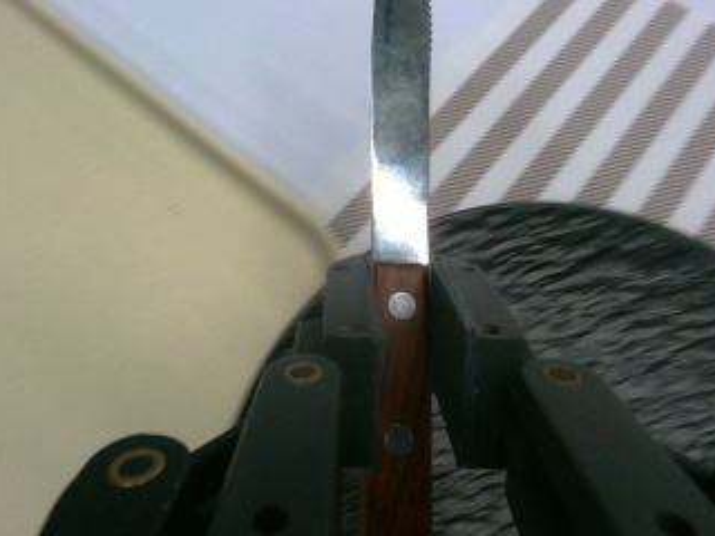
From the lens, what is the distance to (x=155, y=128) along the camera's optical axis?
0.664ft

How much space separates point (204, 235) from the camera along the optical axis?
0.186 metres

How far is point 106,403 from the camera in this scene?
6.53 inches

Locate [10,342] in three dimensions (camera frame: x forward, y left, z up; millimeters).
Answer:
(173, 125, -27)

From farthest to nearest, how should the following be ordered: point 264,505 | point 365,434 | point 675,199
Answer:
1. point 675,199
2. point 365,434
3. point 264,505

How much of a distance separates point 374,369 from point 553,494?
0.029m

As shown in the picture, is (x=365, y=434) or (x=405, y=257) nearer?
(x=365, y=434)

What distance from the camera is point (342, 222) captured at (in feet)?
0.632

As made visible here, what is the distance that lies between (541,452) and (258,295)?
5.21 inches

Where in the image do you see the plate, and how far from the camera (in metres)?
(620, 291), 0.165 metres

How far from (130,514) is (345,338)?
0.036 m

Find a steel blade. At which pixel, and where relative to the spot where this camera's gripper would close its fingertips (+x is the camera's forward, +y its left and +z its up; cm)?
(398, 168), offset (-1.3, 0.0, 2.7)

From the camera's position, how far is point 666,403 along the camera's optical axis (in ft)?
0.515

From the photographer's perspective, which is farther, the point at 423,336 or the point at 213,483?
the point at 423,336

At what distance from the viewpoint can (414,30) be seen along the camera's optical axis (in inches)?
4.12

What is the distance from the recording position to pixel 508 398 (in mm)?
74

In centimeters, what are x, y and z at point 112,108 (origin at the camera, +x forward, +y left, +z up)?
(20.6, 10.5, 6.8)

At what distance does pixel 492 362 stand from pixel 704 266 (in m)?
0.131

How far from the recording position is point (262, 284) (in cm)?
18.0
